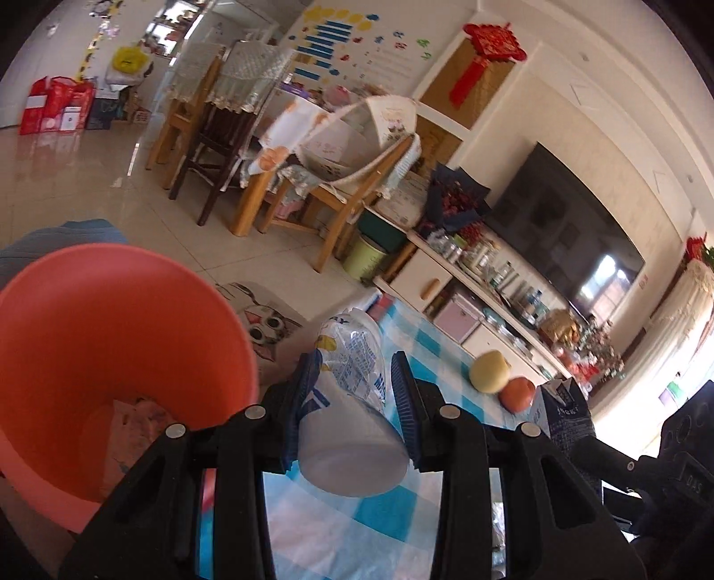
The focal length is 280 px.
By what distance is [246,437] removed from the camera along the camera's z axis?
0.208 ft

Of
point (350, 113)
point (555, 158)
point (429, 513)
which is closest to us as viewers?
point (429, 513)

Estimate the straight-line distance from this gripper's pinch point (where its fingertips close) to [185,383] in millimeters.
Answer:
174

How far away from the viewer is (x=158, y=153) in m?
1.388

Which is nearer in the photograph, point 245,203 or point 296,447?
point 296,447

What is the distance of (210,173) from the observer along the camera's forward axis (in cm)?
115.6

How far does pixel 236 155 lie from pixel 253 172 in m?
0.124

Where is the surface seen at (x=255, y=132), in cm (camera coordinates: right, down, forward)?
(-43.2, -70.8, 101.3)

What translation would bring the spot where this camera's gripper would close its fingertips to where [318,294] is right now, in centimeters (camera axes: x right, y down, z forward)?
(-16.6, -2.0, 120.4)

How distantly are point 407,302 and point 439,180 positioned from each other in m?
0.742

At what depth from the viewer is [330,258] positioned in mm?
1755

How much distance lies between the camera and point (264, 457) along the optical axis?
62 mm

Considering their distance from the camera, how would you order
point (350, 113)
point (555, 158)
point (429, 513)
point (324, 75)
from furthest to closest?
point (324, 75) → point (555, 158) → point (350, 113) → point (429, 513)

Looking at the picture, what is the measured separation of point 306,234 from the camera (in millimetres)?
1841

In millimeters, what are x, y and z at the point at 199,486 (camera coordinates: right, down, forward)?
(-45, 57, 55)

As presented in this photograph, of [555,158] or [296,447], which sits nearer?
[296,447]

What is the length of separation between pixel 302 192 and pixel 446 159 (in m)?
0.959

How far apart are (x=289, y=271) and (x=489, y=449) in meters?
1.347

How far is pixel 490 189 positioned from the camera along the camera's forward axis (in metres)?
1.482

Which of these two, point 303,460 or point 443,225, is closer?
point 303,460

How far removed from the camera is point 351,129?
1217 millimetres

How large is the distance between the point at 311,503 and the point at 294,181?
4.681ft

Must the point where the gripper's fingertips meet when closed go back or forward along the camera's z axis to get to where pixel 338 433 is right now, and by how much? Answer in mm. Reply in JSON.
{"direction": "back", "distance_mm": 56}

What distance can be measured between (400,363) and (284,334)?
50.5 cm

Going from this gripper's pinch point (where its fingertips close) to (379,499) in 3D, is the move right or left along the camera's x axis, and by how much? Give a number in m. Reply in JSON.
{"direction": "right", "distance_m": 0.023}

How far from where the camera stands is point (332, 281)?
1521 millimetres

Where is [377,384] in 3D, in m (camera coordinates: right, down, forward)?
(0.009, 0.035, 0.099)
